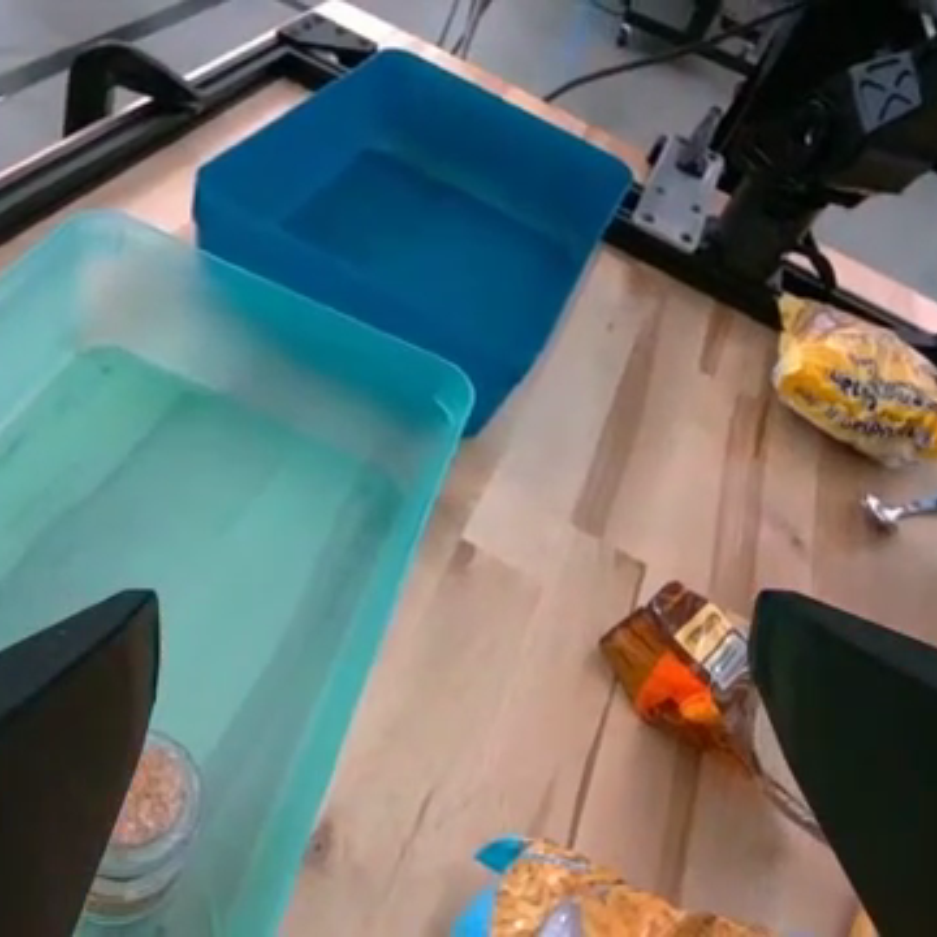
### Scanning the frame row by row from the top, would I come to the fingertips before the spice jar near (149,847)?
Yep.

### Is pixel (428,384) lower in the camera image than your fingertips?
Nope.

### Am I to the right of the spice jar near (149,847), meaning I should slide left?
Yep.

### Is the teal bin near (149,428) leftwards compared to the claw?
Yep.

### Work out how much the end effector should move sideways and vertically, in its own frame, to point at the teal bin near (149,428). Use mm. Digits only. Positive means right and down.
[-116, 53]

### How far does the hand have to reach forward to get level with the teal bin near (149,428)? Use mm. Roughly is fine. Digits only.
265

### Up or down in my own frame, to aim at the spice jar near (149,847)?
down

